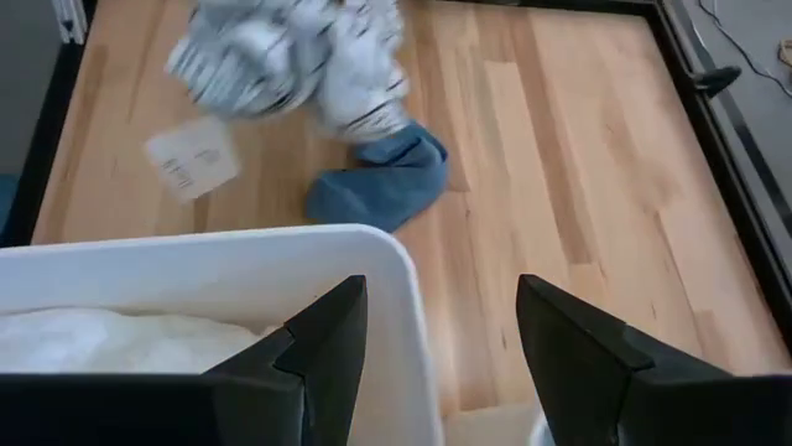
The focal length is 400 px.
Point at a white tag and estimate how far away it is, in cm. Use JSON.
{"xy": [189, 157], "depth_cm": 39.2}
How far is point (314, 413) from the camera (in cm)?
6.4
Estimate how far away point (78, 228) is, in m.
0.349
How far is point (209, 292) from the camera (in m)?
0.185
